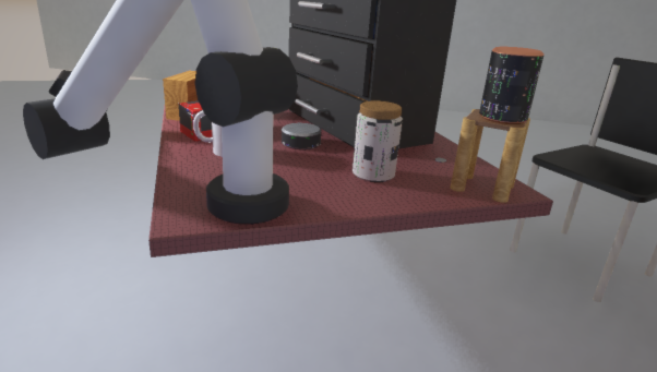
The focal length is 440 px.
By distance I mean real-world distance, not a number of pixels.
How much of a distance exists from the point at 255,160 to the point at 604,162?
1.765 m

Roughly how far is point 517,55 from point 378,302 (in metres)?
1.191

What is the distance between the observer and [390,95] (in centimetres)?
87.9

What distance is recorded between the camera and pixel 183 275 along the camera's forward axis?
172.4 cm

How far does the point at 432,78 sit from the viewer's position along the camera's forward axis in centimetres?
91.8

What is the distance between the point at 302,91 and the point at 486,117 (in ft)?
1.622

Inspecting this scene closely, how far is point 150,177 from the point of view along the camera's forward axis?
2.541m

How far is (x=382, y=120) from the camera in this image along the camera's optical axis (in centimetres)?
72.9

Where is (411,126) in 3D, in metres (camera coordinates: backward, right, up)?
(-0.942, 0.177, 0.128)

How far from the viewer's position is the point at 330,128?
38.92 inches

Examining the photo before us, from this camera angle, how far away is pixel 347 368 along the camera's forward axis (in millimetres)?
1371

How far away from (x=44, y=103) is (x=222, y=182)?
32.5 cm

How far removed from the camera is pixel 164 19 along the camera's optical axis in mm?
613

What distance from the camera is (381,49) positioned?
826mm

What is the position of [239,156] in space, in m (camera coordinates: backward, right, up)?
(-0.598, -0.123, 0.041)

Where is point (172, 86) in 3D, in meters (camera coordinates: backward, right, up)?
(-1.012, -0.368, 0.235)

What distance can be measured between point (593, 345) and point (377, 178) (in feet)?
4.101
